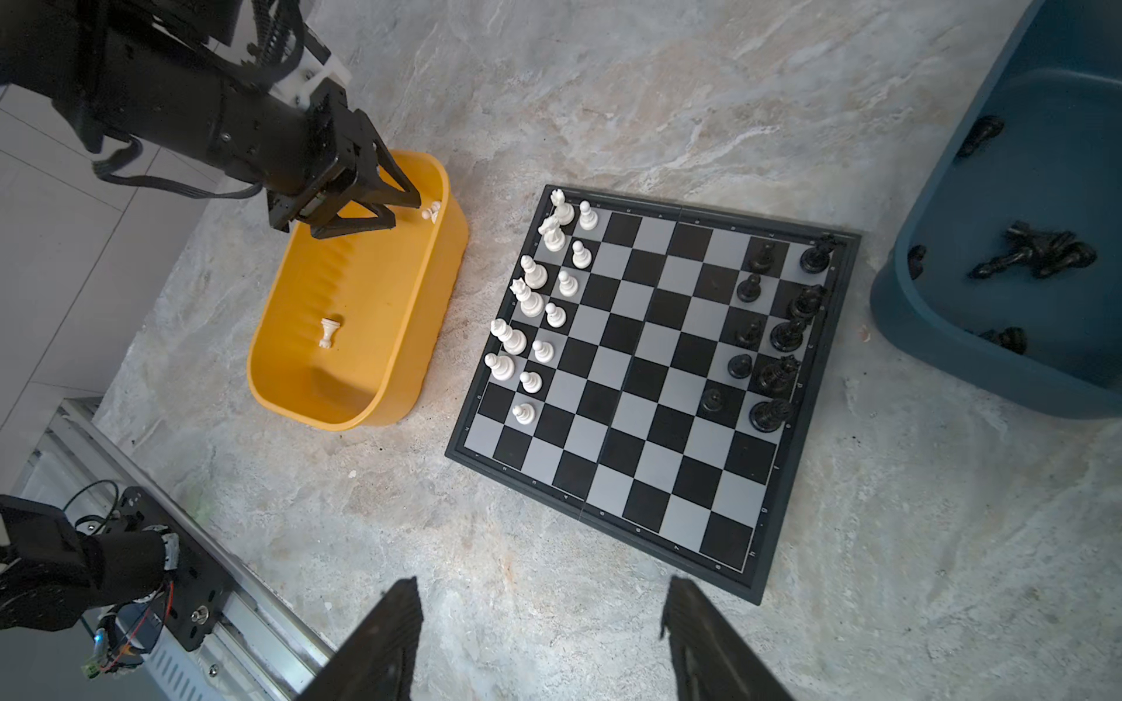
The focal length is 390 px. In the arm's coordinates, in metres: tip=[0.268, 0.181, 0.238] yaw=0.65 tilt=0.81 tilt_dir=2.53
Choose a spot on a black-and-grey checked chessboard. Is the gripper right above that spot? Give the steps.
Black-and-grey checked chessboard: at (668, 473)
Going straight down, the gripper lands at: (622, 536)
Gap right in the picture ≈ 0.035 m
Gap up in the picture ≈ 0.040 m
Picture right, in the arm's axes = (cos(yaw), sin(yaw)) = (cos(0.65), sin(0.65)) = (0.796, 0.605)
Picture up, in the arm's axes = (-sin(yaw), cos(yaw)) = (-0.605, 0.796)
Move = gap right × picture right + gap up × picture up = 0.035 × (0.796, 0.605) + 0.040 × (-0.605, 0.796) = (0.004, 0.053) m
Goal = tip + move = (0.268, 0.181) + (0.004, 0.053) = (0.272, 0.234) m
Distance to move = √(0.004² + 0.053²) = 0.053 m
Lined up (within 0.02 m)? 0.053 ≥ 0.02, so no
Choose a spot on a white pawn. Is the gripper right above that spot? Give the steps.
White pawn: at (589, 217)
Going straight down, the gripper lands at: (622, 536)
Gap right in the picture ≈ -0.011 m
Gap up in the picture ≈ 0.240 m
Picture right, in the arm's axes = (cos(yaw), sin(yaw)) = (cos(0.65), sin(0.65)) = (0.796, 0.605)
Picture up, in the arm's axes = (-sin(yaw), cos(yaw)) = (-0.605, 0.796)
Move = gap right × picture right + gap up × picture up = -0.011 × (0.796, 0.605) + 0.240 × (-0.605, 0.796) = (-0.154, 0.184) m
Goal = tip + move = (0.268, 0.181) + (-0.154, 0.184) = (0.114, 0.365) m
Distance to move = √((-0.154)² + 0.184²) = 0.240 m
Lined up (within 0.02 m)? 0.240 ≥ 0.02, so no
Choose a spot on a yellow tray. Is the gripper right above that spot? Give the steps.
Yellow tray: at (376, 281)
Going straight down, the gripper lands at: (622, 536)
Gap right in the picture ≈ -0.249 m
Gap up in the picture ≈ 0.238 m
Picture right, in the arm's axes = (cos(yaw), sin(yaw)) = (cos(0.65), sin(0.65)) = (0.796, 0.605)
Picture up, in the arm's axes = (-sin(yaw), cos(yaw)) = (-0.605, 0.796)
Move = gap right × picture right + gap up × picture up = -0.249 × (0.796, 0.605) + 0.238 × (-0.605, 0.796) = (-0.342, 0.039) m
Goal = tip + move = (0.268, 0.181) + (-0.342, 0.039) = (-0.074, 0.220) m
Distance to move = √((-0.342)² + 0.039²) = 0.344 m
Lined up (within 0.02 m)? 0.344 ≥ 0.02, so no
